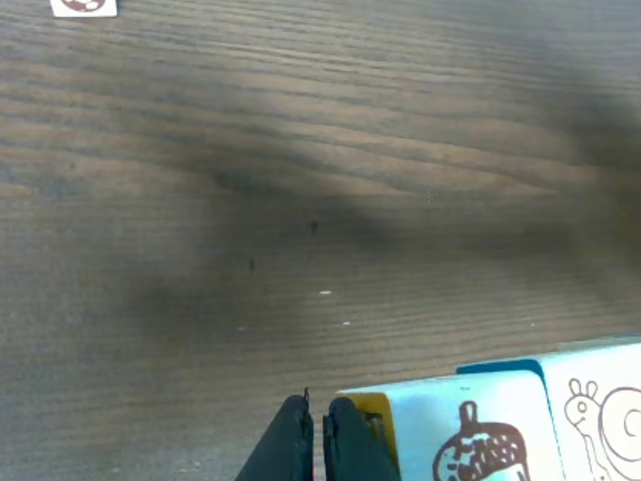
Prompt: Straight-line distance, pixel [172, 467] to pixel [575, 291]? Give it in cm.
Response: 23.3 cm

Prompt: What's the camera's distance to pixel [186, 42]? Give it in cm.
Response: 27.5 cm

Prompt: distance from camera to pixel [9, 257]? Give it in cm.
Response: 21.2 cm

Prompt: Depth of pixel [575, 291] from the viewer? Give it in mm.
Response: 286 mm

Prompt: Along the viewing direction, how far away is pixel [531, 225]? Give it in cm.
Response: 29.5 cm

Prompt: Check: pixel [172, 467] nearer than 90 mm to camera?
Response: no

